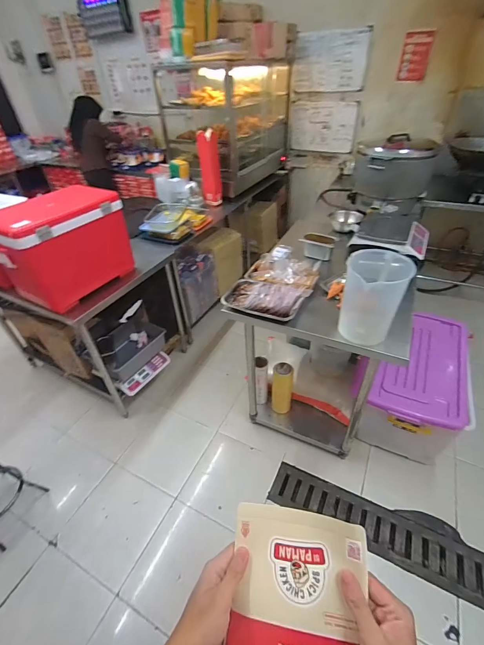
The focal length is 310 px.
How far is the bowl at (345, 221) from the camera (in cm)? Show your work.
Edges: (329, 215), (364, 215)
Real size ≈ 19.8 cm
Apparent size = 364 - 329 = 35 px
Depth = focal length · real size / apparent size = 310 · 19.8 / 35 = 175.4 cm
